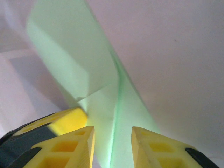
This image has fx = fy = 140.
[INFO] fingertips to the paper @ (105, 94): 3.6 centimetres
